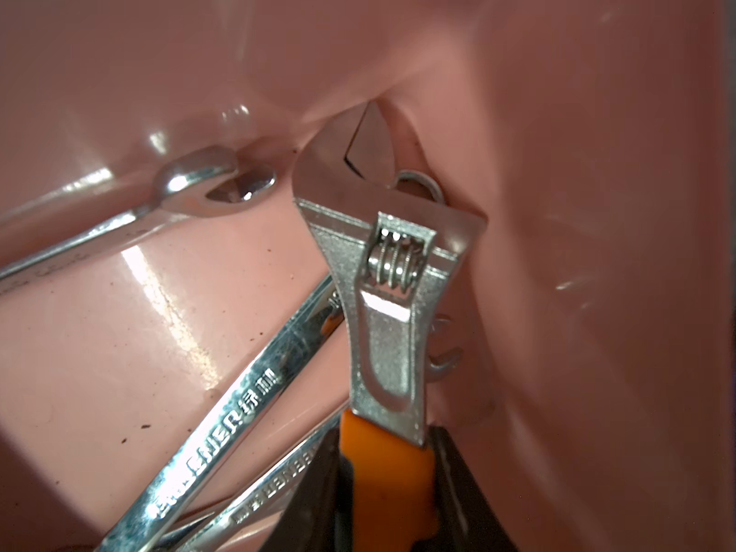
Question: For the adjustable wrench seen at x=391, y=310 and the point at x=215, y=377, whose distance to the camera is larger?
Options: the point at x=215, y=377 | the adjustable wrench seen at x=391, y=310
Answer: the point at x=215, y=377

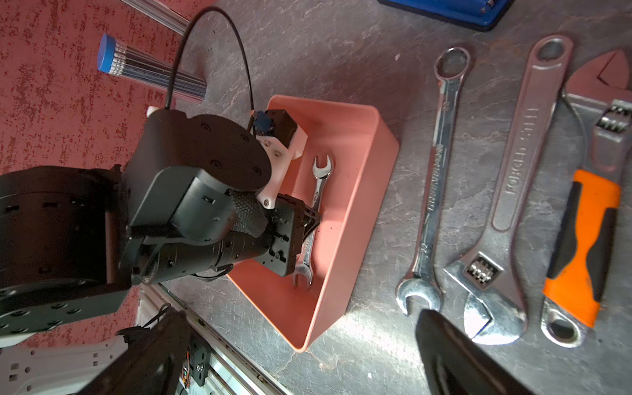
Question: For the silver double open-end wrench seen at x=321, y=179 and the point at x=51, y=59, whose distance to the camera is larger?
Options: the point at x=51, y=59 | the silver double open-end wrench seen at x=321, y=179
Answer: the point at x=51, y=59

